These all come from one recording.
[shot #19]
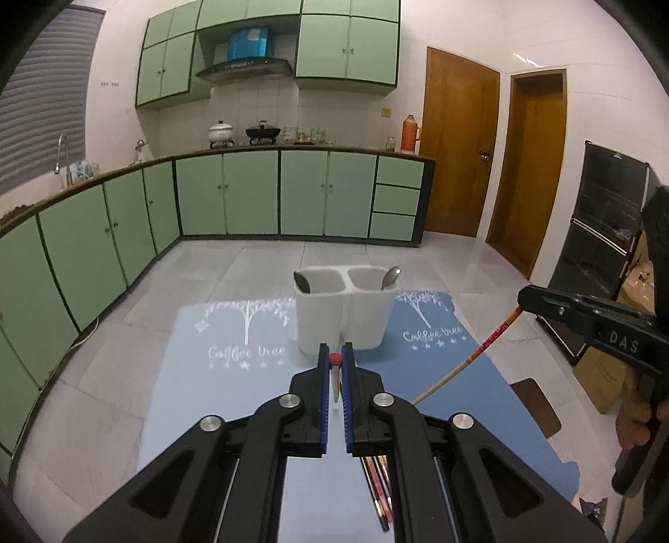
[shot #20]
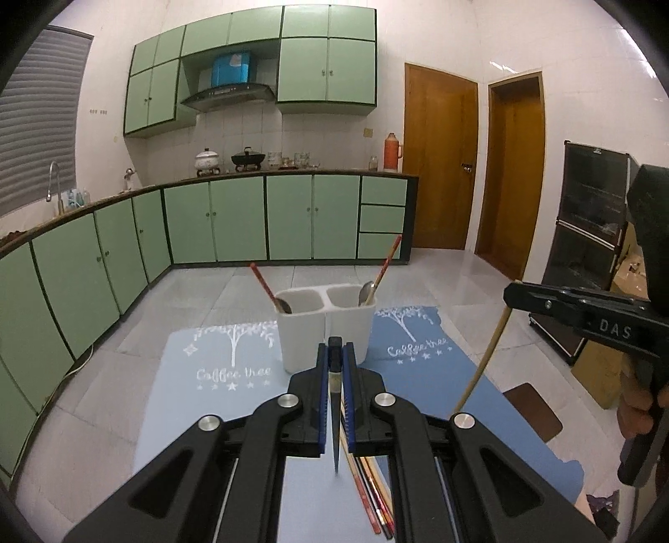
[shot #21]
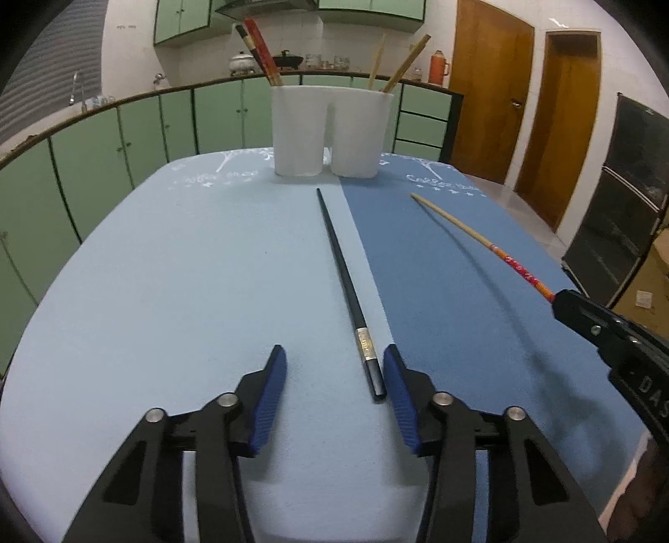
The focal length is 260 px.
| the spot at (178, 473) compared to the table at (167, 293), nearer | The spot at (178, 473). |
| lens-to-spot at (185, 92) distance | 136.9 cm. |
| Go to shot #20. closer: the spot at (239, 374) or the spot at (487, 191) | The spot at (239, 374). |
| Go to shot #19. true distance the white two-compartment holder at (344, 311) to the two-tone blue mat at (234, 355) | 19.2 cm. |
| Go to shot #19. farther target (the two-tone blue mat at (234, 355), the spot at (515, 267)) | The spot at (515, 267). |
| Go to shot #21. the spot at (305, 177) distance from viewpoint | 31.3 cm. |
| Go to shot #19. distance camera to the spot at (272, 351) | 40.2 cm. |
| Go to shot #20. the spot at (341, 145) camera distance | 219.4 cm. |
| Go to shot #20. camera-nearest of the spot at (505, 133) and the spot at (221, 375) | The spot at (221, 375). |
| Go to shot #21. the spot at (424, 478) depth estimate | 8.4 cm. |
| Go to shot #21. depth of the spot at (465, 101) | 174.3 cm. |
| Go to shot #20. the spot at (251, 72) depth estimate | 164.7 cm. |
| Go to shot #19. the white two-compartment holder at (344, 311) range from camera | 37.2 cm. |
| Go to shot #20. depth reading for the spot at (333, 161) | 226.2 cm. |
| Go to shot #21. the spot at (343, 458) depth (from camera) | 9.2 cm. |
